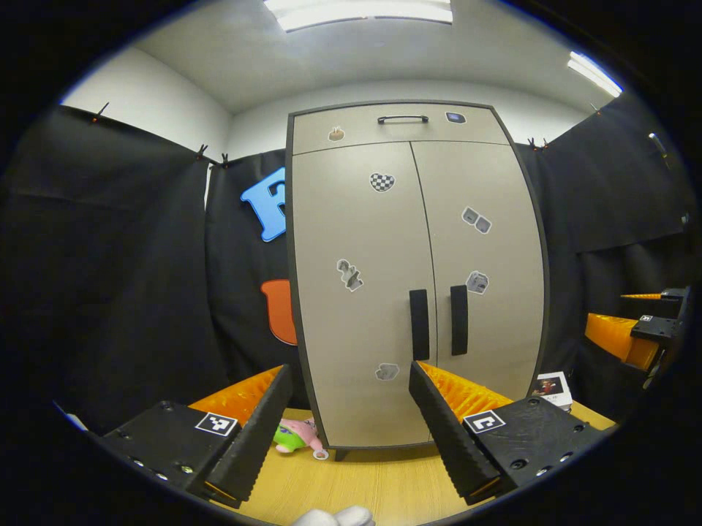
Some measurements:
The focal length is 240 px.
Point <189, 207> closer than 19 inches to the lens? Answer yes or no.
No
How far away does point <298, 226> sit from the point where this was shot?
16.3 inches
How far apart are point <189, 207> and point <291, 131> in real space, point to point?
23.9 inches
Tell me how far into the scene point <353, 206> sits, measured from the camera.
16.2 inches
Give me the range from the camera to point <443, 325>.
15.4 inches
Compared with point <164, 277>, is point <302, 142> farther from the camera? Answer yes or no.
No
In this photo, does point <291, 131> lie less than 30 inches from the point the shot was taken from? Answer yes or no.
Yes
